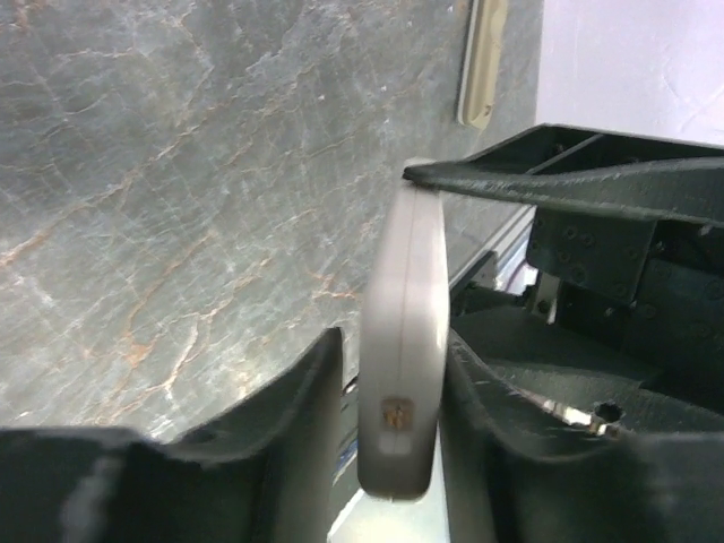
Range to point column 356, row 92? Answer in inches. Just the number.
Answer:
13.2
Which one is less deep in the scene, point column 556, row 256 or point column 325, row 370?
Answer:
point column 325, row 370
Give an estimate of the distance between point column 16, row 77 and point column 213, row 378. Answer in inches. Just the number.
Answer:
6.7
